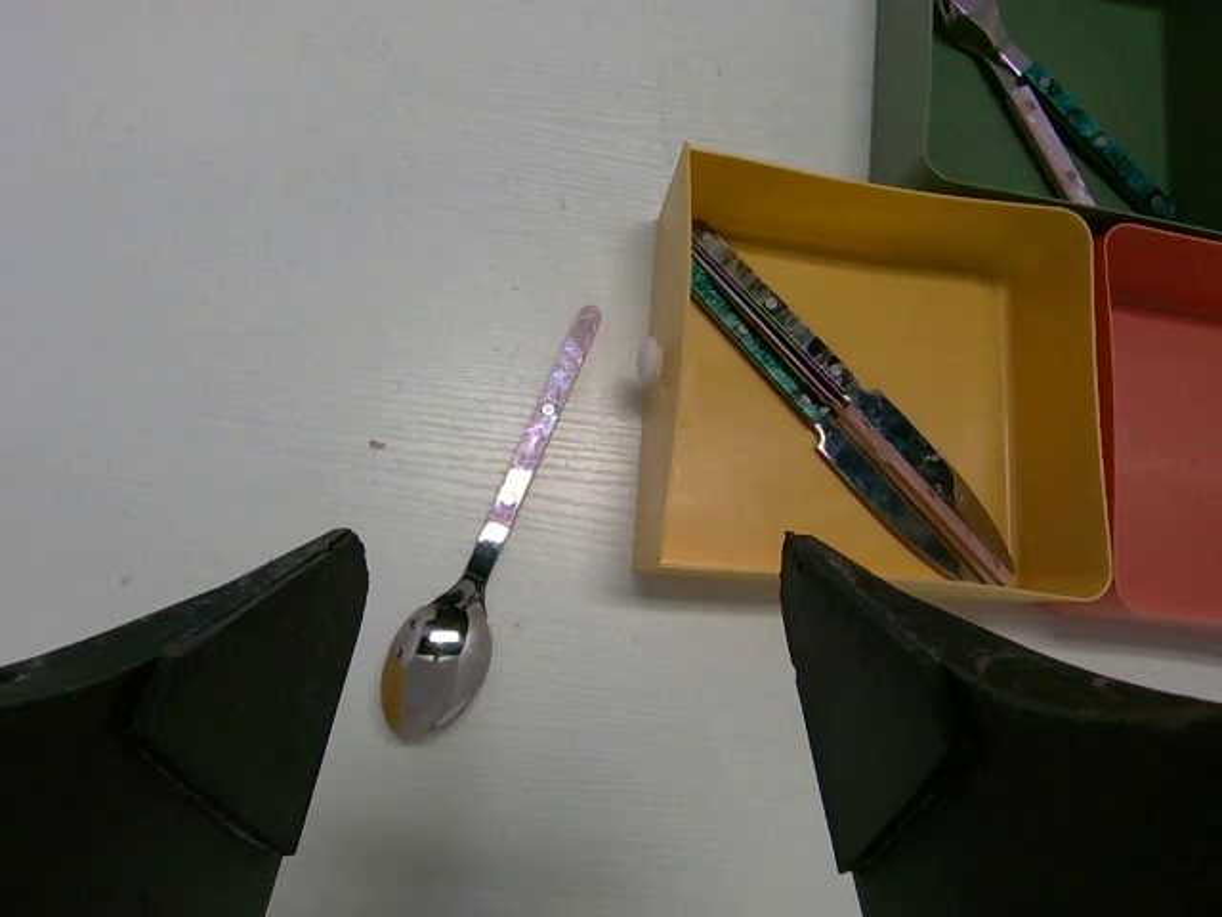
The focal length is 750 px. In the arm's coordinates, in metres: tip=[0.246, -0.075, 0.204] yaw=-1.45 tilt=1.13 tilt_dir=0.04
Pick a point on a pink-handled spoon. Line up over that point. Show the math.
Pink-handled spoon: at (514, 493)
Where the gripper would land: (519, 603)
Gap right in the picture ≈ -0.004 m
Gap up in the picture ≈ 0.050 m
Picture right, in the arm's axes = (cos(yaw), sin(yaw)) = (cos(-1.45), sin(-1.45)) = (0.121, -0.993)
Picture up, in the arm's axes = (-sin(yaw), cos(yaw)) = (0.993, 0.121)
Move = gap right × picture right + gap up × picture up = -0.004 × (0.121, -0.993) + 0.050 × (0.993, 0.121) = (0.049, 0.010) m
Target = tip + move = (0.246, -0.075) + (0.049, 0.010) = (0.295, -0.065) m
Distance to move = √(0.049² + 0.010²) = 0.050 m
Lined up already (within 0.02 m)? 0.050 ≥ 0.02, so no
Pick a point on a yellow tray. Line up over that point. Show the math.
Yellow tray: at (1062, 411)
Where the gripper would land: (519, 603)
Gap right in the picture ≈ 0.248 m
Gap up in the picture ≈ 0.088 m
Picture right, in the arm's axes = (cos(yaw), sin(yaw)) = (cos(-1.45), sin(-1.45)) = (0.121, -0.993)
Picture up, in the arm's axes = (-sin(yaw), cos(yaw)) = (0.993, 0.121)
Move = gap right × picture right + gap up × picture up = 0.248 × (0.121, -0.993) + 0.088 × (0.993, 0.121) = (0.117, -0.236) m
Target = tip + move = (0.246, -0.075) + (0.117, -0.236) = (0.363, -0.311) m
Distance to move = √(0.117² + (-0.236)²) = 0.263 m
Lined up already (within 0.02 m)? 0.263 ≥ 0.02, so no
